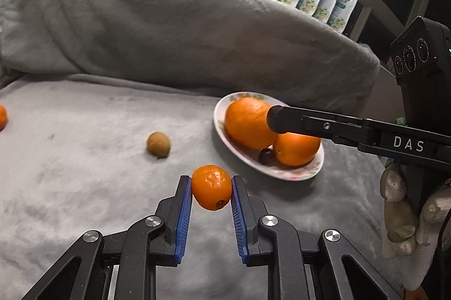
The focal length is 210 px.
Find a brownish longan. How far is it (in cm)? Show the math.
Pixel: (159, 143)
Edges: (158, 131), (158, 158)
Span in the image = 158 - 131 = 27 px
True span ≈ 3.2 cm
Depth = focal length × true span / span in the image = 210 × 3.2 / 27 = 24.9 cm
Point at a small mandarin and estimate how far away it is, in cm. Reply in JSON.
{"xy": [211, 186], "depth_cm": 10.7}
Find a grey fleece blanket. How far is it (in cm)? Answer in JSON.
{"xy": [46, 191], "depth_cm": 15.6}
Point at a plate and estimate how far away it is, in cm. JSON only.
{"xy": [310, 172], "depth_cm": 24.8}
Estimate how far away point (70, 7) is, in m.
0.217
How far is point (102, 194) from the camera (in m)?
0.181
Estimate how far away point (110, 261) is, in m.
0.062
